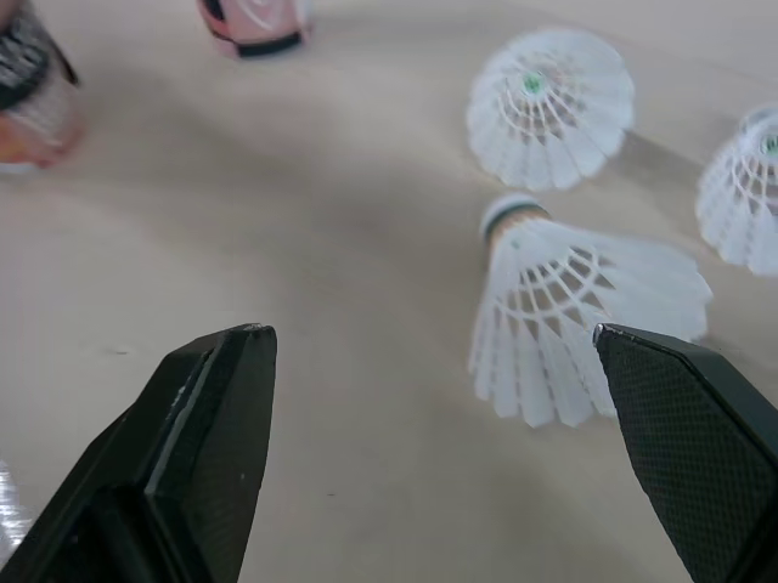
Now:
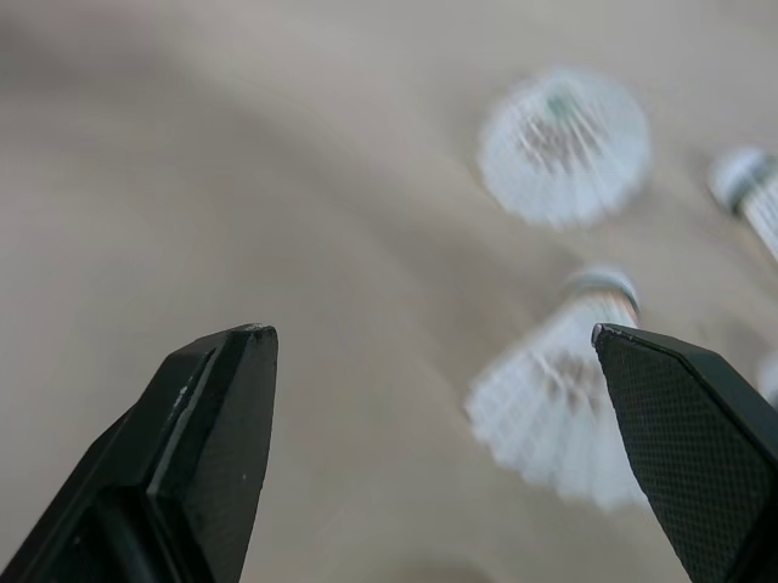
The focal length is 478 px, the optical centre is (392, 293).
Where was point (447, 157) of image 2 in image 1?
[646, 207]
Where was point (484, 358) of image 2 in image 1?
hidden
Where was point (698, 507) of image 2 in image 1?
on the gripper
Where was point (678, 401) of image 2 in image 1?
on the gripper
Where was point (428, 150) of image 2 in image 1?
[621, 201]
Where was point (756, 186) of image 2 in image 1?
out of view
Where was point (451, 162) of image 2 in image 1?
[651, 212]
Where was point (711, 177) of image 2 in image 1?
out of view
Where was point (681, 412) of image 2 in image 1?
on the gripper
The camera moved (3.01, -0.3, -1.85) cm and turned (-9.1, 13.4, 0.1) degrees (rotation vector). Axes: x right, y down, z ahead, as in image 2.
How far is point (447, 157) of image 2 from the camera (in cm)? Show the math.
Match in image 1: (646, 207)
Lens distortion: small
Without the rotation = (646, 207) rotated by (9.1, -13.4, -0.1) degrees = (523, 137)
Shift in x = 523 - 447 = 76 px
Pixels from centre = 523 - 392 = 131 px
Depth = (focal length * move right - pixels from centre * move ahead) / shift = (478 * 3.01 - 131 * (-1.85)) / 76 = (1438.78 - (-242.35)) / 76 = 1681.13 / 76 = 22.1 cm
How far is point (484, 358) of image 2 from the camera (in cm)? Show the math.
Match in image 1: hidden, so can't triangulate
Estimated depth ≈ 16.3 cm
